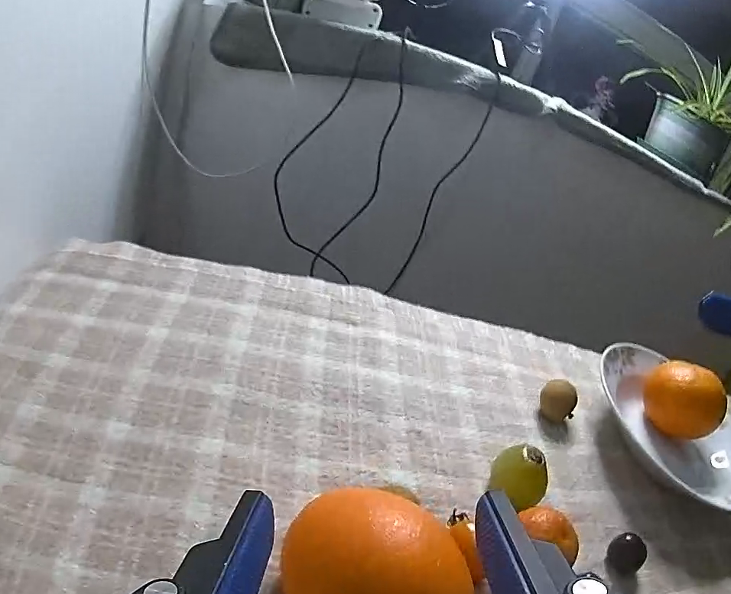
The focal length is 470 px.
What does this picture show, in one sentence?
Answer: It shows a gripper at an orange fruit on a checked cloth, with other small fruits and a white dish nearby.
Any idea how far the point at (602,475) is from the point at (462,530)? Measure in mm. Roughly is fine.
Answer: 143 mm
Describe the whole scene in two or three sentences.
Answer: A gripper reaches over a surface covered with a checked cloth, where several pieces of fruit in orange, green, brown and black are gathered. A white dish with an orange fruit in it sits at the right. Behind the cloth, dark cables hang down from a ledge that also has a potted plant on it.
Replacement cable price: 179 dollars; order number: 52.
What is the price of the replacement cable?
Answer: The replacement cable costs 179 dollars.
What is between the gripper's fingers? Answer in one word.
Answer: Orange
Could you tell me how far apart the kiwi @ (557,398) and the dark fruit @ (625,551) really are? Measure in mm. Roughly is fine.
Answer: 114 mm
